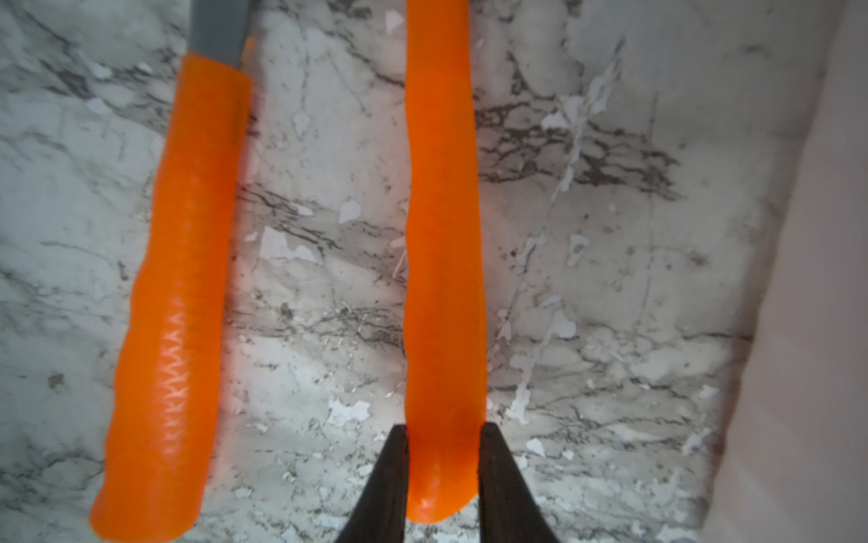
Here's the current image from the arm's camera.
Q1. Going 1.9 centimetres along the direction the fingers point: short of the zigzag-ribbed sickle @ (174, 305) still?
A1. no

Q2. Looking down from my wrist, is the zigzag-ribbed sickle @ (174, 305) off to my left?
A2. yes

